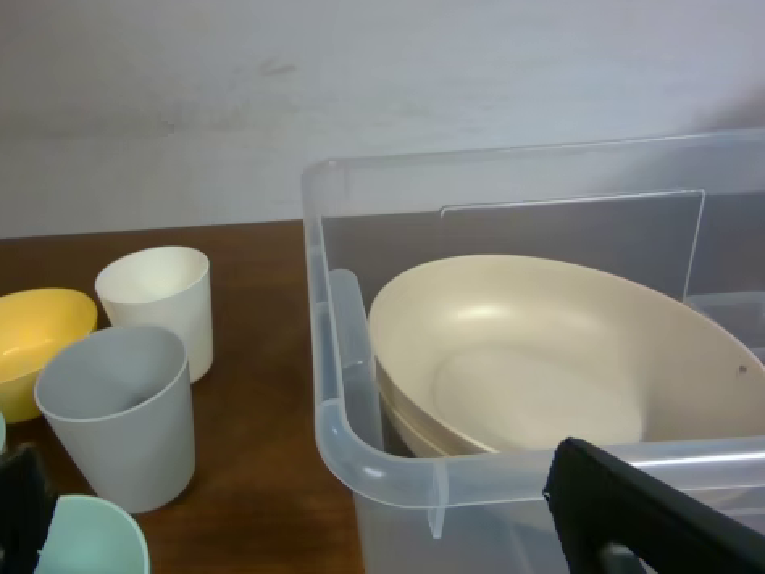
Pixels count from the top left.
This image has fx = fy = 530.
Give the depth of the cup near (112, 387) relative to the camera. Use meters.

Depth: 0.299 m.

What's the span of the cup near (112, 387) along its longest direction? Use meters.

0.099 m or so.

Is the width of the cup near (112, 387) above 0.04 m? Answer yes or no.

yes

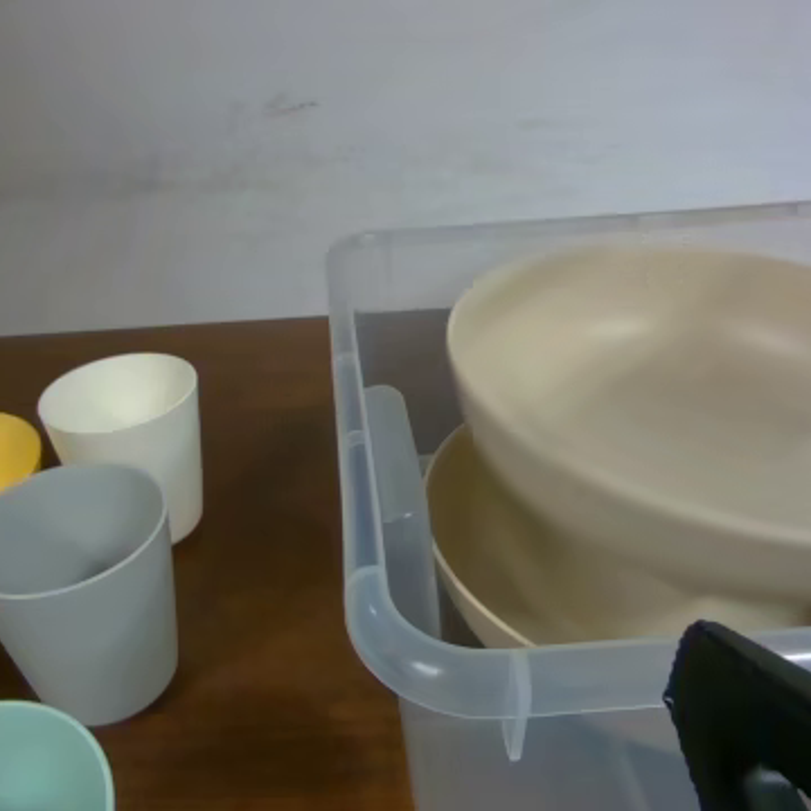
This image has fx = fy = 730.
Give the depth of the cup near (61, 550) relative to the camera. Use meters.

Depth: 0.299 m.

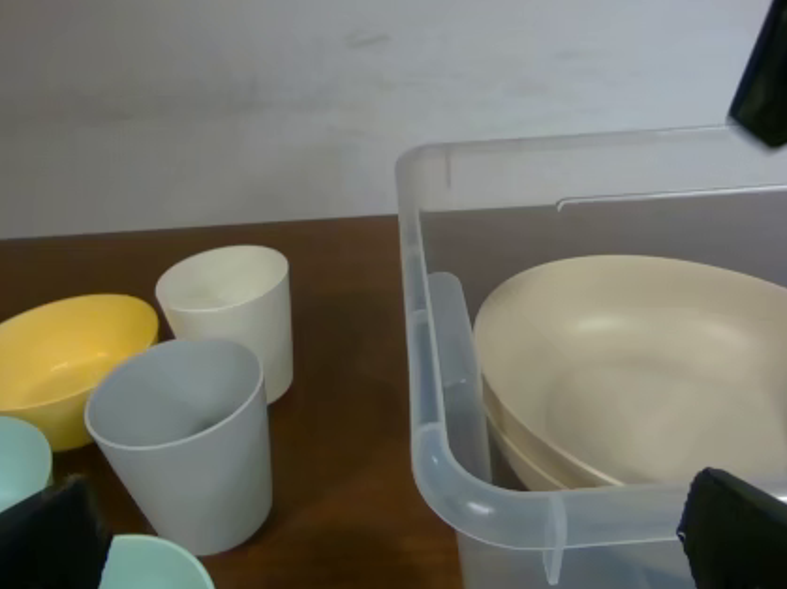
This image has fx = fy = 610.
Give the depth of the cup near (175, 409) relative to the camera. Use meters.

Depth: 0.299 m.

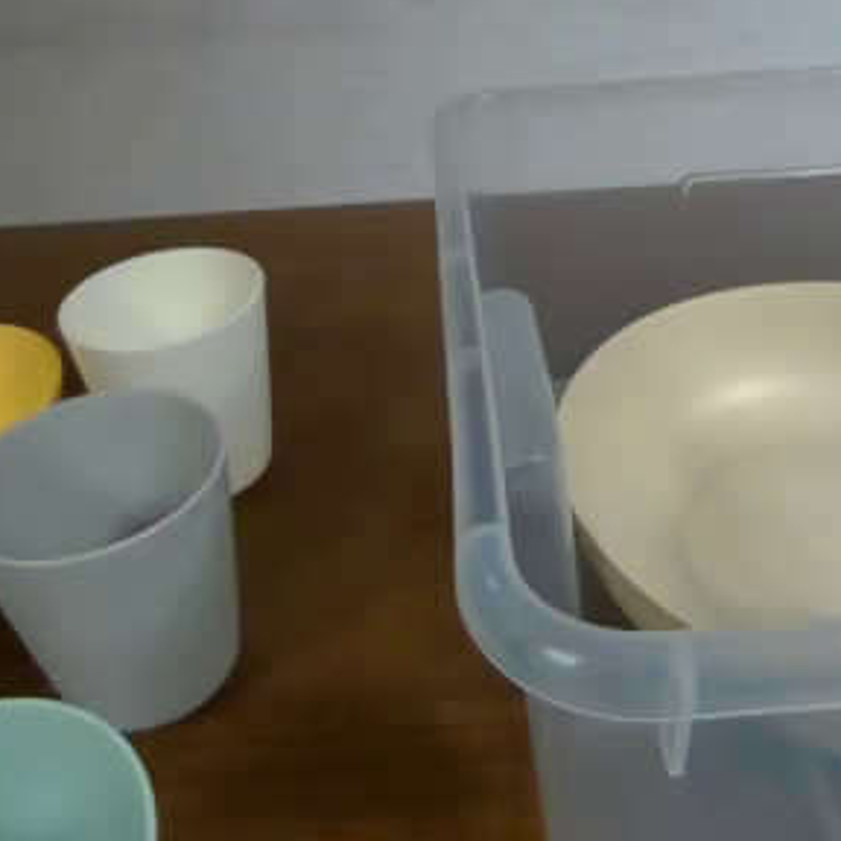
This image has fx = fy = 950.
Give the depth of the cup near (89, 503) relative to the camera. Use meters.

Depth: 0.299 m.

